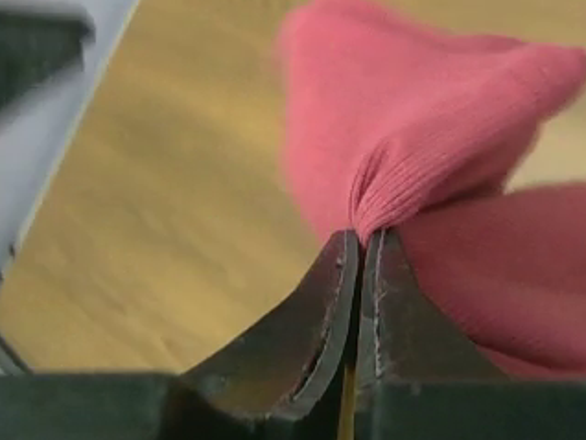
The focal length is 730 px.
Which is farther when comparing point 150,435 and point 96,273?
point 96,273

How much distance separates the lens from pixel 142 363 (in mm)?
625

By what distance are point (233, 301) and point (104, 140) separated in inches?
9.63

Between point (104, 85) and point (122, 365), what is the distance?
0.921ft

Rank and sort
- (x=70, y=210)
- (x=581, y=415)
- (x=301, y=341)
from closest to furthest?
(x=581, y=415) < (x=301, y=341) < (x=70, y=210)

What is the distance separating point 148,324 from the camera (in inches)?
24.82

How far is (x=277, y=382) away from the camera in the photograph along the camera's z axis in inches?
3.00

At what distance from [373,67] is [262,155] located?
38.5 centimetres

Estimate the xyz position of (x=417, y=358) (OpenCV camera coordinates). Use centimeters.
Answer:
(1.4, 1.6, 8.3)

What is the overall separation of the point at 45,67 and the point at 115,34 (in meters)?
0.524

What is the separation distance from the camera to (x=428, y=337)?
89 millimetres

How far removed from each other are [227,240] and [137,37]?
10.31 inches

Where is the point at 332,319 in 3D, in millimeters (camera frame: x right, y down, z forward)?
(5, 13, 97)

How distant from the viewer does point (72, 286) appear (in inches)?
27.73

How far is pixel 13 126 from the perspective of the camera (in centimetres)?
76.7

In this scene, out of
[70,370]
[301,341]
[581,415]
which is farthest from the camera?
[70,370]

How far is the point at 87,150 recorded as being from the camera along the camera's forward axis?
740mm

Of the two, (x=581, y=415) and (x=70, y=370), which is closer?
(x=581, y=415)

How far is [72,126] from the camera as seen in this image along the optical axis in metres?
0.796

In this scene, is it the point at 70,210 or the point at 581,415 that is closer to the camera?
the point at 581,415

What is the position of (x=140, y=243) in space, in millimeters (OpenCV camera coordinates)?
(-129, 19, 658)

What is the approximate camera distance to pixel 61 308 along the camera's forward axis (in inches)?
27.87
